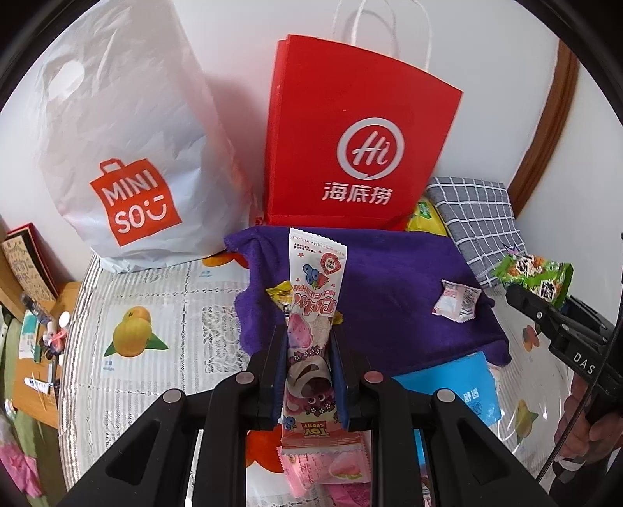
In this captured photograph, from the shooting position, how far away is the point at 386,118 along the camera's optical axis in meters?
0.216

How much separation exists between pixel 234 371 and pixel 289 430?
0.453ft

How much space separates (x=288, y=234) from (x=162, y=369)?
0.223 m

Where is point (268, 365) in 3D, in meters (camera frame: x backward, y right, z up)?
(-0.083, -0.014, -0.035)

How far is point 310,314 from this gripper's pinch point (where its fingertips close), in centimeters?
2.1

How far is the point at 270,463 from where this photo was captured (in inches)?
6.30

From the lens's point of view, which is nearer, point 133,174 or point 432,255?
point 133,174

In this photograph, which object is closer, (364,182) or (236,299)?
(236,299)

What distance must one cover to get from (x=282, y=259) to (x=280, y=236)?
2.9cm

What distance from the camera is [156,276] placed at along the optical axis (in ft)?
0.879

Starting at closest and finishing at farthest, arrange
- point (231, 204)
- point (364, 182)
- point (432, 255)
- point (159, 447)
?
point (159, 447) → point (231, 204) → point (364, 182) → point (432, 255)

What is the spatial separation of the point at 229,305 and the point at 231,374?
8.1 cm

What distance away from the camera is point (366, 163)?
260 mm

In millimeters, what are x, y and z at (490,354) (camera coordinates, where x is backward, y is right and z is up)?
(-237, 245, -111)

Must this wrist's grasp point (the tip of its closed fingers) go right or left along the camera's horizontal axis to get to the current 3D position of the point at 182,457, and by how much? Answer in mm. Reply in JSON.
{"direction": "left", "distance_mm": 36}

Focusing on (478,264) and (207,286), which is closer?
(207,286)

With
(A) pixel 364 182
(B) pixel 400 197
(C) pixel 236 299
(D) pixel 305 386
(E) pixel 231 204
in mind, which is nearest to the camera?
(D) pixel 305 386

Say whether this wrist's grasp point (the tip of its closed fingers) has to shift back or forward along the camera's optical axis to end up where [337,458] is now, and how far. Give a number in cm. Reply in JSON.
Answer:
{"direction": "forward", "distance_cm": 2.2}

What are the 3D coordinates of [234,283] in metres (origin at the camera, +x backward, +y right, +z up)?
(-0.282, -0.089, -0.015)

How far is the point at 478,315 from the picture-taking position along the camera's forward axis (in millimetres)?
284

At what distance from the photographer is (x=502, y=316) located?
0.316m

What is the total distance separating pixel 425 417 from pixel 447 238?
1.240ft

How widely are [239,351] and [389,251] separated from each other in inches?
10.11

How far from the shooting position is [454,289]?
298mm

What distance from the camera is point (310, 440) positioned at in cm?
8.9

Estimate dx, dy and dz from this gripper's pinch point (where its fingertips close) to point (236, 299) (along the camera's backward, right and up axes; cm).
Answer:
(-11.2, -7.5, 0.5)

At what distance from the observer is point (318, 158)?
248 mm
